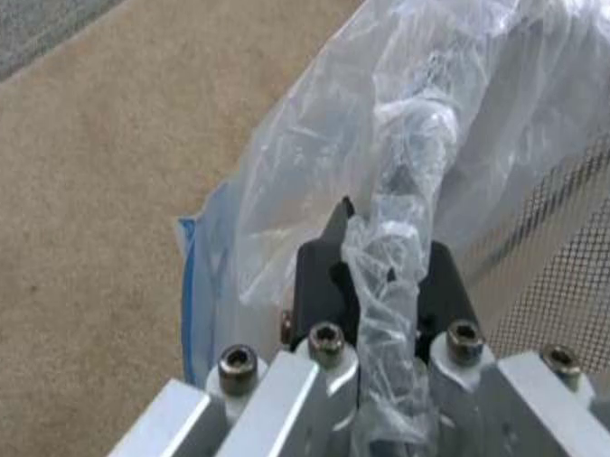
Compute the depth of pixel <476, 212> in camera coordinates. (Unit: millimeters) Roughly 164 millimeters from the viewpoint.
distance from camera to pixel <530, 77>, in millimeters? Around 146 millimeters.
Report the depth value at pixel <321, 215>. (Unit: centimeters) Estimated at 15 centimeters.
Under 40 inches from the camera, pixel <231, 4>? yes
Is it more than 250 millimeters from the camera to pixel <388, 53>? no
